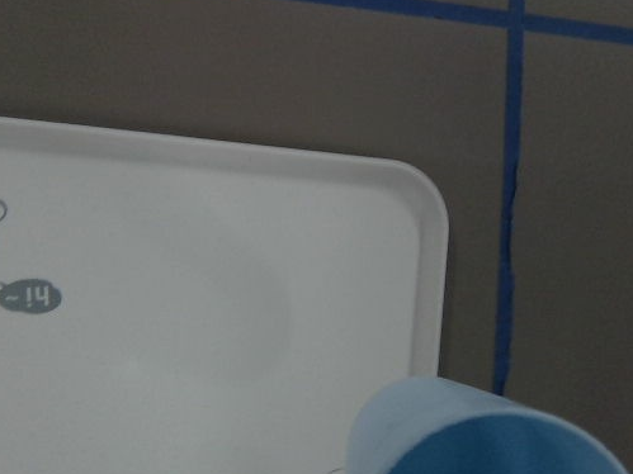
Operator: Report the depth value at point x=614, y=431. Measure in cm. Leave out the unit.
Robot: 34.3
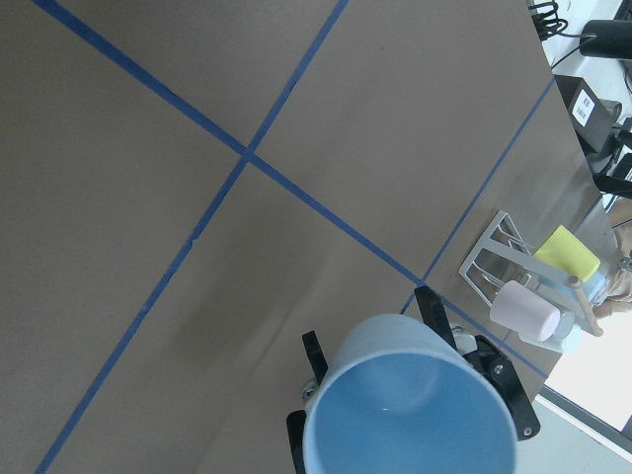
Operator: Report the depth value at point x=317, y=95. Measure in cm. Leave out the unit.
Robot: 48.7
